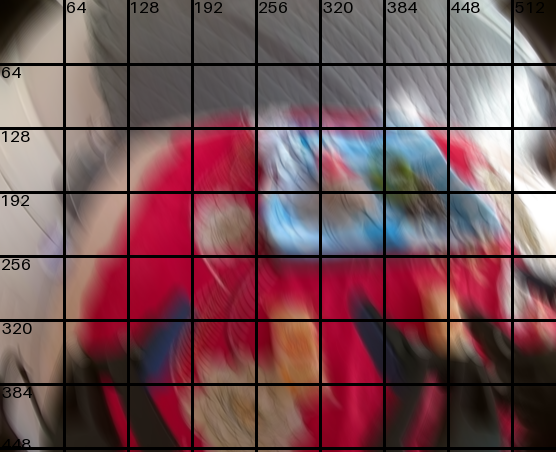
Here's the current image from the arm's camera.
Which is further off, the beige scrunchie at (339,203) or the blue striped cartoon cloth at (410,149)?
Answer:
the blue striped cartoon cloth
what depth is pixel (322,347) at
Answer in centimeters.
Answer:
18.3 cm
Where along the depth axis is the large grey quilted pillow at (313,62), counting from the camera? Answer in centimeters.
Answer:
38.9 cm
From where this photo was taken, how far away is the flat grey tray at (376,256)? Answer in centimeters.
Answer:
21.4 cm
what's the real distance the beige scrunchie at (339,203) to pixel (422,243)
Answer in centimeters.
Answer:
10.8 cm
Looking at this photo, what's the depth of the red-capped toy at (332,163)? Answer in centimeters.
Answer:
27.2 cm
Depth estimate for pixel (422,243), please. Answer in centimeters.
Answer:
19.9 cm
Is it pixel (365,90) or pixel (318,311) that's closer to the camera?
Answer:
pixel (318,311)
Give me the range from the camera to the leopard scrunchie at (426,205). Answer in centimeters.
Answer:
23.5 cm
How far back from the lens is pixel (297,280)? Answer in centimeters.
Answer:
22.9 cm
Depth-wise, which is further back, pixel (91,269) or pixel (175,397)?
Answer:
pixel (91,269)
